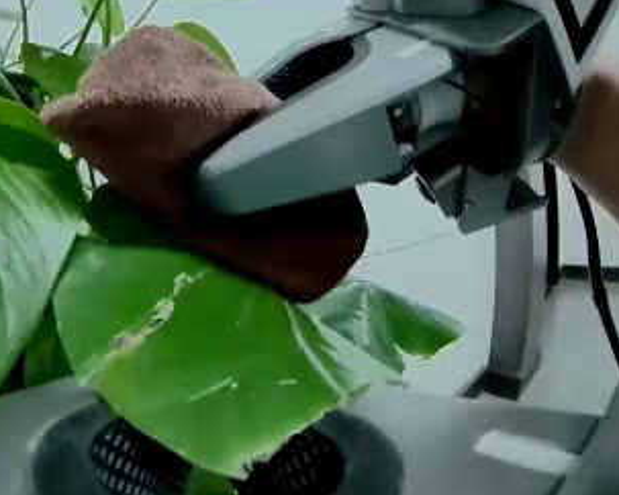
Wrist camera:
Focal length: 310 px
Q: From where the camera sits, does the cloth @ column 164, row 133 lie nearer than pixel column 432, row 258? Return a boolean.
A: True
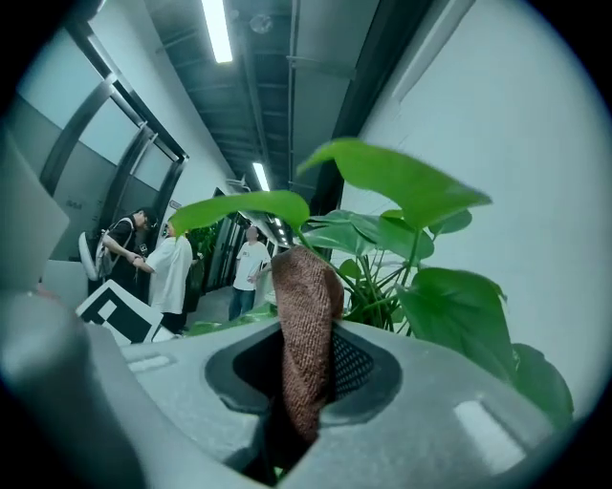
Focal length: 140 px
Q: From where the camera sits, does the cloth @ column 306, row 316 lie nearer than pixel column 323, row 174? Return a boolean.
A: True
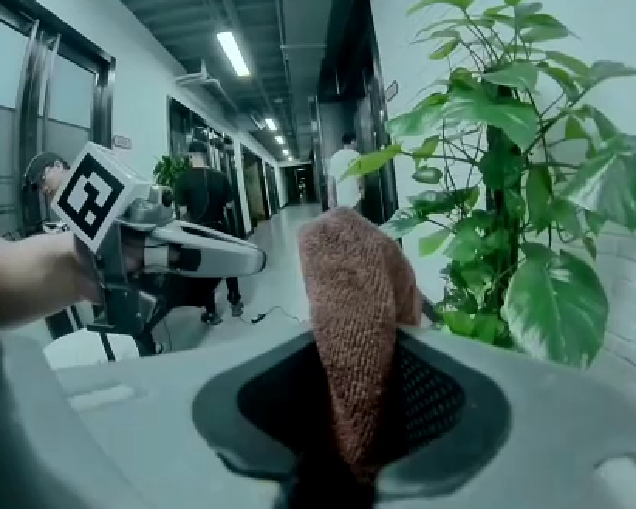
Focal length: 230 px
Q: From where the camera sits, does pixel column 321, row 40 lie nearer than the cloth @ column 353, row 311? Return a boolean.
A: False
